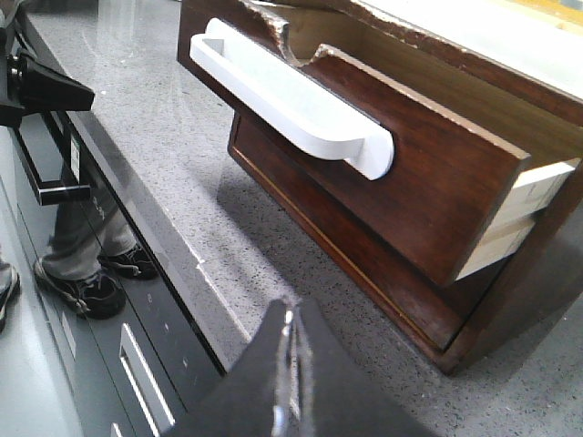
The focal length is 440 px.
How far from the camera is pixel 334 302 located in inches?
14.69

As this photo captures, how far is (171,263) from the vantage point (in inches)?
15.96

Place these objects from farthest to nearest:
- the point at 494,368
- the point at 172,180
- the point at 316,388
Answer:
the point at 172,180 → the point at 494,368 → the point at 316,388

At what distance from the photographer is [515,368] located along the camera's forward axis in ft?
1.196

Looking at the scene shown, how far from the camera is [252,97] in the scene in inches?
10.75

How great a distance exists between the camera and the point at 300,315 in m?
0.100

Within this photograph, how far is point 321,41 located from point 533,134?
0.226 m

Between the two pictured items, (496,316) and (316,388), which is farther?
(496,316)

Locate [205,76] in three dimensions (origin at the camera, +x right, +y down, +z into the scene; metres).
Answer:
(-0.074, -0.111, 0.372)

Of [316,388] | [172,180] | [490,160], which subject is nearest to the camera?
[316,388]

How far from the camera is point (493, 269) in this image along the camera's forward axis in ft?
0.953

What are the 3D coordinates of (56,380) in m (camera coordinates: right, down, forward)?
(-0.578, 0.414, 1.089)

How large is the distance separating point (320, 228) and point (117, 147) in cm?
24.3

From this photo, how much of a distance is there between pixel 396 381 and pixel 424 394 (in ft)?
0.066

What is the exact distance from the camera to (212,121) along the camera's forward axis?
601 mm

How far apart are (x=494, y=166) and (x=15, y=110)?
1.187 feet

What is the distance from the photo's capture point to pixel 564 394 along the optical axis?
0.356 metres

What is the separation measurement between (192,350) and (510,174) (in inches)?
11.71

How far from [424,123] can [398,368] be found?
7.56 inches

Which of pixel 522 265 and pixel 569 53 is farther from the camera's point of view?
pixel 522 265

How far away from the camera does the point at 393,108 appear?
9.41 inches

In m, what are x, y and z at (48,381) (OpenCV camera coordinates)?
(-0.593, 0.414, 1.084)

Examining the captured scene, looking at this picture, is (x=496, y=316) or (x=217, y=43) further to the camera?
(x=217, y=43)
